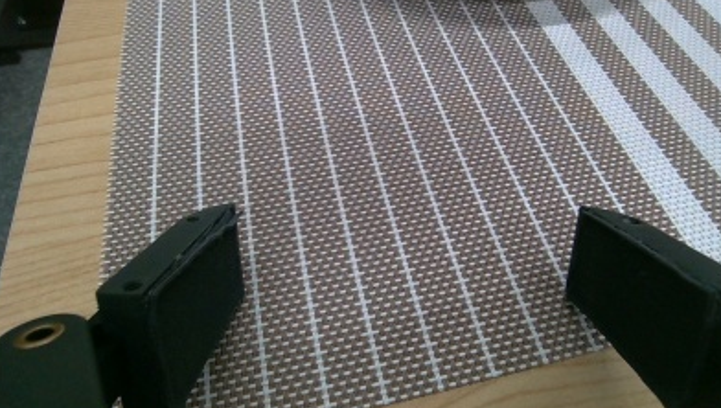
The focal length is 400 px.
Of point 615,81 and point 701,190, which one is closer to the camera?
point 701,190

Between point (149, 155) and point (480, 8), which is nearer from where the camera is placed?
point (149, 155)

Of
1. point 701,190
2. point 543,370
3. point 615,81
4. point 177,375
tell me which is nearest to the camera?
point 177,375

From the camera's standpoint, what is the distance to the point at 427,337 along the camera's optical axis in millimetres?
95

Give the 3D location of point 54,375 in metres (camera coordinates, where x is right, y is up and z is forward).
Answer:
(-0.039, -0.022, 0.051)

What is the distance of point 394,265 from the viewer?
10.4cm

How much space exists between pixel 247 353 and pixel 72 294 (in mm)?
48

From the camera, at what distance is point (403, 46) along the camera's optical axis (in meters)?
0.143

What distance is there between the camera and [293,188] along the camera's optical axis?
11.5 centimetres

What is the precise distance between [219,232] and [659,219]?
115 mm

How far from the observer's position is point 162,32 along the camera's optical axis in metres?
0.148

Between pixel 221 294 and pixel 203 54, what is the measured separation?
99 mm

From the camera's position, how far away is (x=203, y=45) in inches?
5.68

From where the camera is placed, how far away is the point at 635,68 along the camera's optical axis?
137 millimetres

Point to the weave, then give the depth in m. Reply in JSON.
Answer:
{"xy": [385, 168], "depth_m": 0.118}

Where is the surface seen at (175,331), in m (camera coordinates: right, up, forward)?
(-0.030, -0.021, 0.065)

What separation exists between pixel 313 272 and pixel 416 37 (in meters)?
0.095

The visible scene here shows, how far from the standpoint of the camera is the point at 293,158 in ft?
0.394
